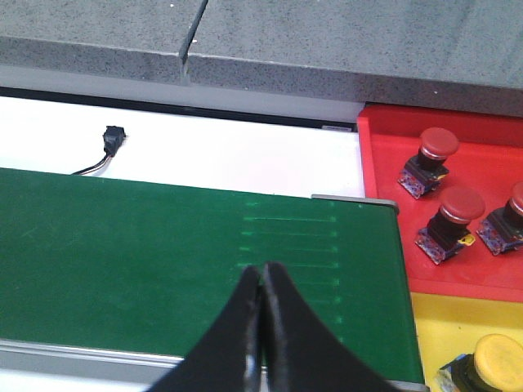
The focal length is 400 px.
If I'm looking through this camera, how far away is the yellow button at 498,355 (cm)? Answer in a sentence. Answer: From the viewpoint of this photo, the yellow button at 498,355 is 27 cm away.
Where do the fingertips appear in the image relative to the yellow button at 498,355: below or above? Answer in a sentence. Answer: In the image, the fingertips are above the yellow button at 498,355.
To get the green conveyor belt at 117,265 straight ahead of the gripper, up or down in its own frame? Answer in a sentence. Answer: In the gripper's frame, the vertical direction toward the green conveyor belt at 117,265 is down.
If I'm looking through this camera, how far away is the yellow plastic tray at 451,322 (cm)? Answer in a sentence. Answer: From the viewpoint of this photo, the yellow plastic tray at 451,322 is 36 cm away.
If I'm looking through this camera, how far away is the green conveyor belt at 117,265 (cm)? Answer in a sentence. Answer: From the viewpoint of this photo, the green conveyor belt at 117,265 is 31 cm away.
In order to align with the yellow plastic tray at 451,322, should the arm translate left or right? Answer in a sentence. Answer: The lateral correction needed for the yellow plastic tray at 451,322 is to the right.
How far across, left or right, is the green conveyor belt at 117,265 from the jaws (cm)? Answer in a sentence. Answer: The left-right offset of the green conveyor belt at 117,265 with respect to the end effector is 11 cm to the left.
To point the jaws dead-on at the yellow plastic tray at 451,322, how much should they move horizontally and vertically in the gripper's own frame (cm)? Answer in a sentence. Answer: To line the gripper up with the yellow plastic tray at 451,322 in its own frame, it should move 17 cm to the right and 17 cm down.
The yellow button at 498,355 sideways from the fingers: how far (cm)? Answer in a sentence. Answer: To be in line with the yellow button at 498,355, the fingertips should slide 16 cm to the right.
